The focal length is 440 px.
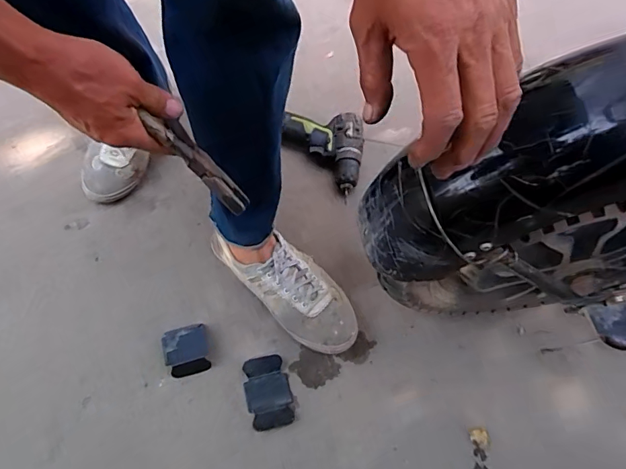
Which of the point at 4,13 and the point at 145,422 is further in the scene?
the point at 145,422

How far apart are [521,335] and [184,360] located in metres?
0.485

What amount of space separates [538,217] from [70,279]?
63.5cm

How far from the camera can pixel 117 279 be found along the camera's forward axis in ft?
2.168

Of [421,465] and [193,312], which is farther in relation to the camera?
[193,312]

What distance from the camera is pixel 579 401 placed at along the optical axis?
2.090 ft

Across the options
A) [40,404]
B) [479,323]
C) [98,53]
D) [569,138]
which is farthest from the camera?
[479,323]

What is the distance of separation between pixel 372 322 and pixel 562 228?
0.319 metres

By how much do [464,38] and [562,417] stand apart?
1.892 feet

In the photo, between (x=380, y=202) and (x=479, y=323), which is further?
(x=479, y=323)

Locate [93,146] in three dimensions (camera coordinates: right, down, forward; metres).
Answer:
(-0.377, -0.150, 0.737)

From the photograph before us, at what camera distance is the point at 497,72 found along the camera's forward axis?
27.0 centimetres

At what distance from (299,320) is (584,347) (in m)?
0.415

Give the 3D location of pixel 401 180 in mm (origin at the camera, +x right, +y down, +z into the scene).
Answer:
(75, -47, 387)

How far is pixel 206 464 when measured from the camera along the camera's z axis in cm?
56.2

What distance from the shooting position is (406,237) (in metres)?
0.390

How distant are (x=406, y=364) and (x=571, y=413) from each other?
0.228m

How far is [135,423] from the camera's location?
1.874ft

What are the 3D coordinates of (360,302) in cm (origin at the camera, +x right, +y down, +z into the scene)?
(7.0, 10.3, 67.6)

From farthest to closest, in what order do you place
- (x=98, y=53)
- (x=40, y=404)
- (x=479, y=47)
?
(x=40, y=404)
(x=98, y=53)
(x=479, y=47)

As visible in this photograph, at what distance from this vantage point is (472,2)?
250mm

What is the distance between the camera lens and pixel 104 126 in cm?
34.6

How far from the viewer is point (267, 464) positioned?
1.857 feet
